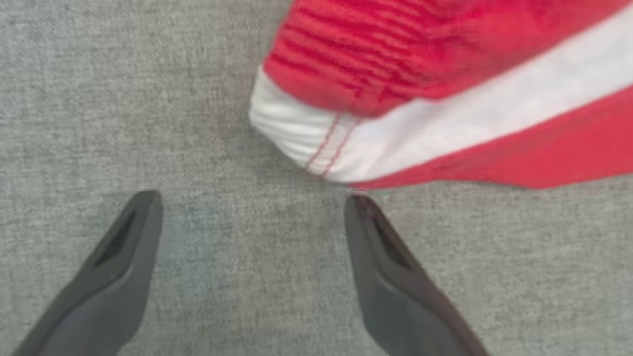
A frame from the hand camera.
the spot at (x=190, y=349) distance to camera = 10.9 centimetres
camera-to-spot at (x=155, y=143) distance = 10.7 centimetres
lens-to-spot at (x=267, y=239) distance = 11.4 centimetres
Euclidean distance the spot at (x=267, y=239) to the spot at (x=515, y=342) = 7.3 centimetres
the spot at (x=31, y=278) range from camera = 10.0 centimetres
the spot at (x=515, y=342) camera distance = 13.1 centimetres
more distant: the spot at (x=177, y=197) or the spot at (x=617, y=131) = the spot at (x=617, y=131)
the spot at (x=190, y=349) ↔ the spot at (x=177, y=197) distance = 3.8 centimetres
